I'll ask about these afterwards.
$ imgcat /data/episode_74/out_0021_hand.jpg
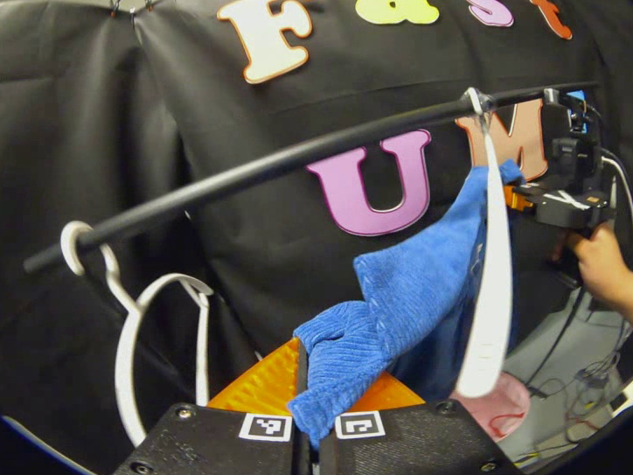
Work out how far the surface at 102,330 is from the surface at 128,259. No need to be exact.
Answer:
I'd say 7 inches.
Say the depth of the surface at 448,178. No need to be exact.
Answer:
25 inches.
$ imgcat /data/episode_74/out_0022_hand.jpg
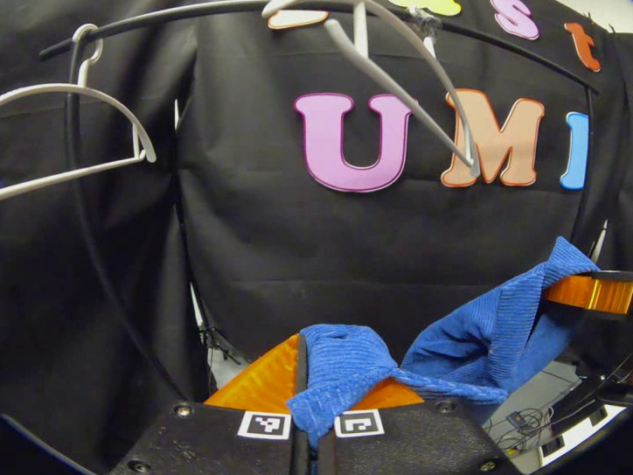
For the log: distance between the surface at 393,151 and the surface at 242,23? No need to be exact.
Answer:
About 23 inches apart.
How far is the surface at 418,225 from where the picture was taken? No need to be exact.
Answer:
Roughly 29 inches from the viewpoint.
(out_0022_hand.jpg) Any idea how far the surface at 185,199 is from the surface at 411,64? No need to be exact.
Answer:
That's roughly 29 inches.
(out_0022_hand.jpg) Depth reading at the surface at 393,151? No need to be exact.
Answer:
Depth: 26 inches.
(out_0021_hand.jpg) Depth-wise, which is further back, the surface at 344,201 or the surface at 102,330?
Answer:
The surface at 344,201 is further.
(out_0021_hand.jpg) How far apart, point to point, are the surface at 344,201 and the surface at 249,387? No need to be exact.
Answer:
Straight line: 24 inches.
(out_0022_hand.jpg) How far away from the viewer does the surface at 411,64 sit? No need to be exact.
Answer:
Roughly 21 inches from the viewpoint.
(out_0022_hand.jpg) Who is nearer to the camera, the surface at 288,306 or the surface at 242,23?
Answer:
The surface at 242,23 is closer to the camera.
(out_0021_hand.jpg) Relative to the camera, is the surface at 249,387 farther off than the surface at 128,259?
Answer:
no
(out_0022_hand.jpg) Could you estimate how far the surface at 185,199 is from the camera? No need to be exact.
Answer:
Its depth is about 28 inches.
